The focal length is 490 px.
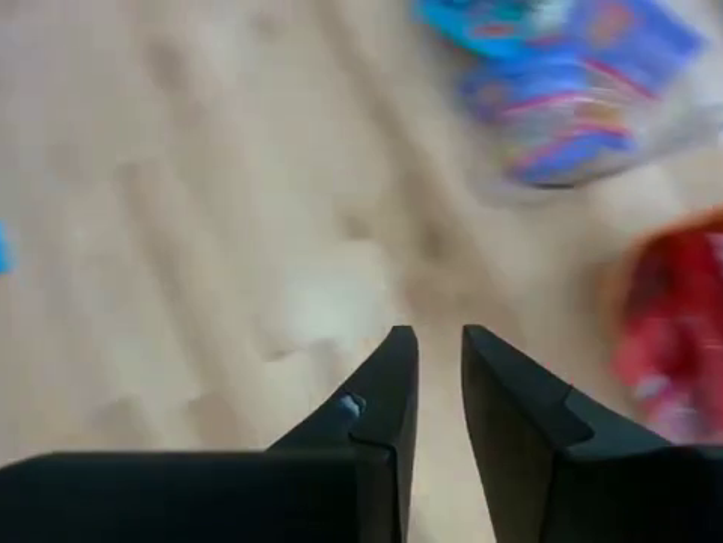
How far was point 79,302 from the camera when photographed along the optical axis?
1.066 ft

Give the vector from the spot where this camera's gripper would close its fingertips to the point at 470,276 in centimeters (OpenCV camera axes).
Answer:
(4.6, -1.4, 18.4)

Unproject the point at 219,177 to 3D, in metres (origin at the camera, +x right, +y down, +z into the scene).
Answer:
(-0.089, -0.059, 0.316)

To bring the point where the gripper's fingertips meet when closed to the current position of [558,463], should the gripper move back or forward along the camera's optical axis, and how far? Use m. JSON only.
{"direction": "back", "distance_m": 0.050}

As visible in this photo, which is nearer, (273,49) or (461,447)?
(461,447)

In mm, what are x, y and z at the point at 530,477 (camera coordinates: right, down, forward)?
(24, 29, 66)

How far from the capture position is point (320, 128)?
0.309 metres

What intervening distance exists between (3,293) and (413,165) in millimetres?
274

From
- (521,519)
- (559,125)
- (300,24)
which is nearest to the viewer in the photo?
(521,519)

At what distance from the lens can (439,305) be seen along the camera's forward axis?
29.4 centimetres

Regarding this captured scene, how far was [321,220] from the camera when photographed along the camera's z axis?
1.004ft

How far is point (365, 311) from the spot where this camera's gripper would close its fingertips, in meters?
0.192

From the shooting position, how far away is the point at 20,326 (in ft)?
1.081

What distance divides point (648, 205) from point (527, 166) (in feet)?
0.261

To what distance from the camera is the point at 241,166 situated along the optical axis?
0.315m

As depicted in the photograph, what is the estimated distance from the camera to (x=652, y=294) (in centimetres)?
23.6

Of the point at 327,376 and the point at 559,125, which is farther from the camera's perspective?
the point at 327,376

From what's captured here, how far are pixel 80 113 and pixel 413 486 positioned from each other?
1.036ft

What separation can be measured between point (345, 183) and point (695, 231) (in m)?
0.195

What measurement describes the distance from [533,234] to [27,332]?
0.324 meters

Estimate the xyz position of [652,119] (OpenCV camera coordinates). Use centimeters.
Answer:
(17.6, -9.1, 27.9)

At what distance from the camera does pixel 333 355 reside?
301 mm

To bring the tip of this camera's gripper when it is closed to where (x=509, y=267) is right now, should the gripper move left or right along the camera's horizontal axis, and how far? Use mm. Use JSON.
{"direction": "right", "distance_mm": 70}

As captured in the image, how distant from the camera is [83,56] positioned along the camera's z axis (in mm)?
333

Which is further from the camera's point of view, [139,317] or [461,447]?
[139,317]

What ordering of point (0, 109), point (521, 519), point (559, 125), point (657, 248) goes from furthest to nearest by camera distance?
1. point (0, 109)
2. point (559, 125)
3. point (657, 248)
4. point (521, 519)

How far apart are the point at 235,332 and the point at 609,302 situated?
0.221m
